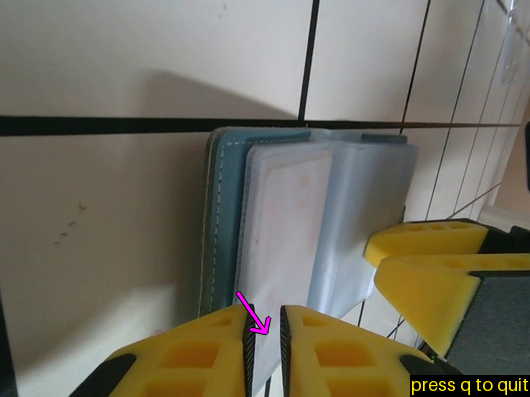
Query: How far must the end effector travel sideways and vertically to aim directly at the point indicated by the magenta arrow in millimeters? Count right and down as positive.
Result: [-1, 20]
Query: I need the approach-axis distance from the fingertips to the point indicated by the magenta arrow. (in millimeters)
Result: 13
